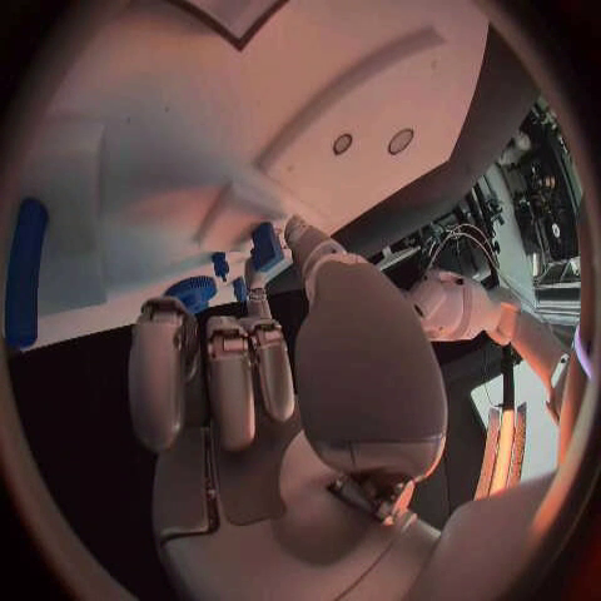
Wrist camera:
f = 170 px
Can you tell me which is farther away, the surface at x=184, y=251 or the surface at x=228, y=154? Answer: Probably the surface at x=184, y=251.
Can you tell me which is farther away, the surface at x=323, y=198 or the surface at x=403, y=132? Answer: Probably the surface at x=323, y=198.
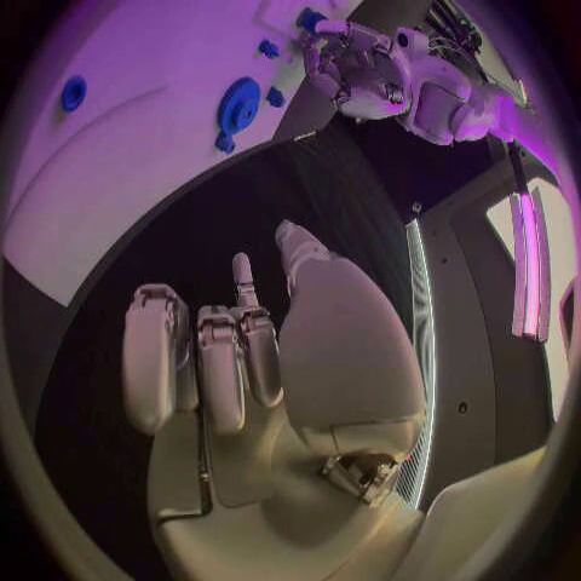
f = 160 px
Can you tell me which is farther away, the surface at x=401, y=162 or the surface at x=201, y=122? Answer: Probably the surface at x=401, y=162.
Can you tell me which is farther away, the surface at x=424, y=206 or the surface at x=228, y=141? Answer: Probably the surface at x=424, y=206.
